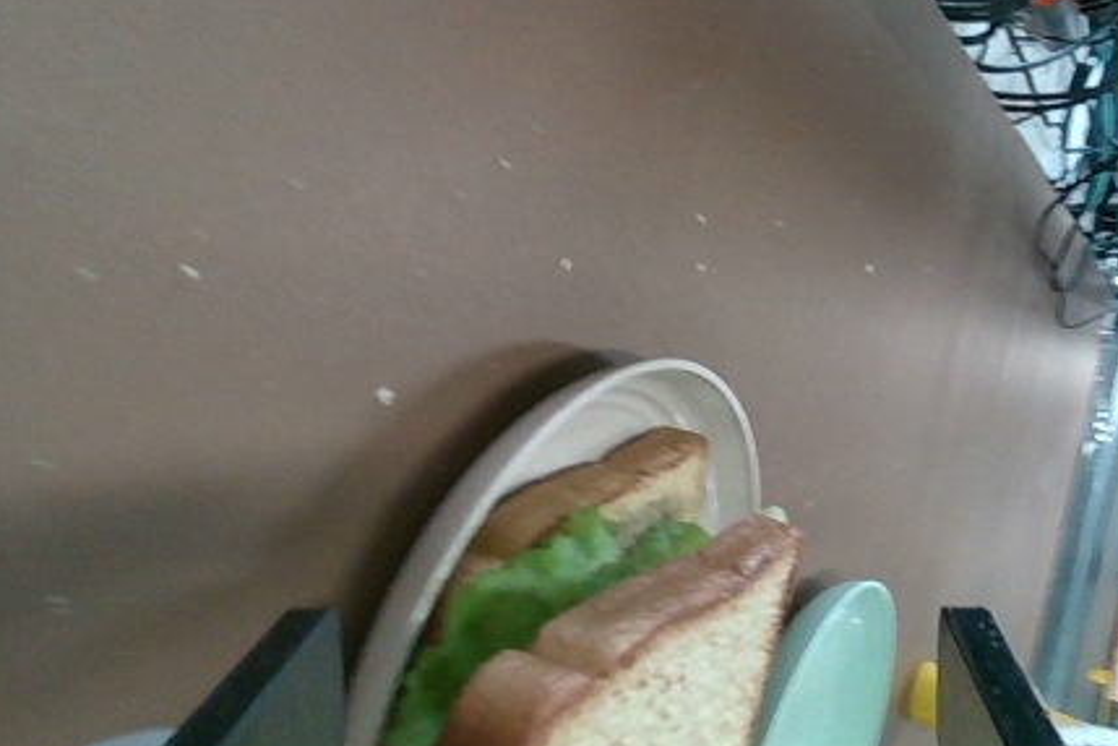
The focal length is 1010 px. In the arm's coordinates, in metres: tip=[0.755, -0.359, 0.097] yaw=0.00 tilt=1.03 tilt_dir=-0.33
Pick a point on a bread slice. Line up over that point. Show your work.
Bread slice: at (598, 744)
Where the gripper would land: (245, 448)
Error right in the image ≈ 0.027 m
Error up in the image ≈ -0.071 m
Image right, in the arm's axes = (cos(yaw), sin(yaw)) = (cos(0.00), sin(0.00)) = (1.000, 0.000)
Image up, in the arm's axes = (-sin(yaw), cos(yaw)) = (0.000, 1.000)
Move = error right · image right + error up · image up = 0.027 · (1.000, 0.000) + (-0.071) · (0.000, 1.000) = (0.027, -0.071) m
New position = tip + move = (0.755, -0.359) + (0.027, -0.071) = (0.782, -0.430) m
Length of the move = √(0.027² + (-0.071)²) = 0.076 m
Lined up before the move (within 0.02 m)? 0.076 ≥ 0.02, so no
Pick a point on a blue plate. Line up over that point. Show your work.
Blue plate: at (835, 666)
Where the gripper would land: (245, 448)
Error right in the image ≈ 0.308 m
Error up in the image ≈ -0.310 m
Image right, in the arm's axes = (cos(yaw), sin(yaw)) = (cos(0.00), sin(0.00)) = (1.000, 0.000)
Image up, in the arm's axes = (-sin(yaw), cos(yaw)) = (0.000, 1.000)
Move = error right · image right + error up · image up = 0.308 · (1.000, 0.000) + (-0.310) · (0.000, 1.000) = (0.308, -0.310) m
New position = tip + move = (0.755, -0.359) + (0.308, -0.310) = (1.063, -0.669) m
Length of the move = √(0.308² + (-0.310)²) = 0.437 m
Lined up before the move (within 0.02 m)? 0.437 ≥ 0.02, so no
